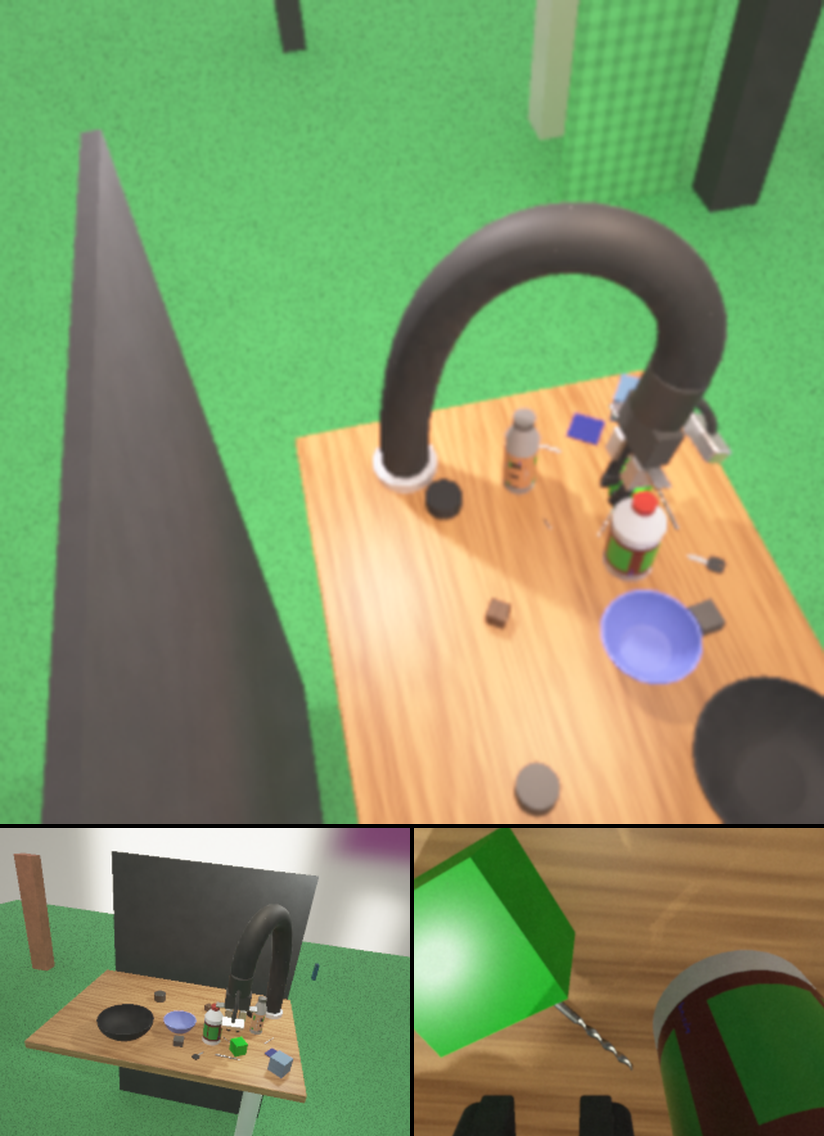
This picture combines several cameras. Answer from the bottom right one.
**Question:** How far into the scene is the block seen at (467, 944), counting from the camera, in inches? Round it. Tell me briefly.
**Answer:** 4 in.

**Question:** Depth to the bottle seen at (780, 1094), please. Report lengths in inches. Round it. Tell me briefly.
**Answer:** I'd estimate 4 in.

**Question:** depth of the spot at (767, 902)
Report lengths in inches. Round it. Tell me briefly.
**Answer:** Roughly 6 in from the viewpoint.

**Question:** Which of the spot at (541, 1095) and the spot at (625, 919) is at the greater distance from the camera? Tell me briefly.
**Answer:** The spot at (541, 1095) is farther.

**Question:** Along the viewing direction, how far away is the spot at (751, 879), in inches? Round it. Tell me briefly.
**Answer:** Roughly 5 in.

**Question:** Determine whether the spot at (688, 1012) or the spot at (549, 1036) is closer to the camera. Tell me briefly.
**Answer:** It looks like the spot at (688, 1012) is nearer.

**Question:** 7 in — is the spot at (783, 1015) closer than that to the camera?
**Answer:** Yes

